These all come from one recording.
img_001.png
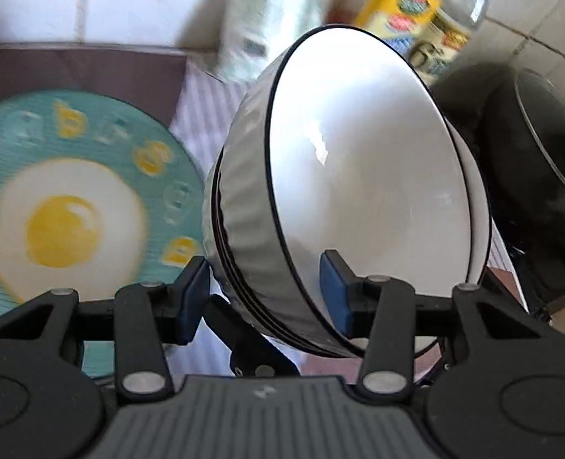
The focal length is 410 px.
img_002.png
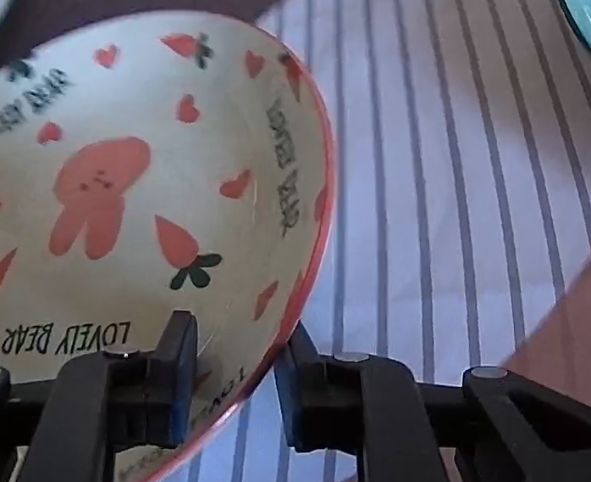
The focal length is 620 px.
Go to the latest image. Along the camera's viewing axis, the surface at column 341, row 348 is 178 millimeters out.
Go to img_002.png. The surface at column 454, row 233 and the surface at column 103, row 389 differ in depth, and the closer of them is the surface at column 103, row 389.
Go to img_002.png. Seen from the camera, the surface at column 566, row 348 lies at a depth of 160 millimeters.
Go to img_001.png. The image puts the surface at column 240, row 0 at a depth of 329 millimeters.
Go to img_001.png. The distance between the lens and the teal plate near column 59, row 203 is 260 millimeters.
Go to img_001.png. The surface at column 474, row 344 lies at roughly 73 millimeters from the camera.
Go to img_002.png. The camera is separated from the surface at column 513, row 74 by 212 millimeters.
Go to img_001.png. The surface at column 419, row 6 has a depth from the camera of 328 millimeters.
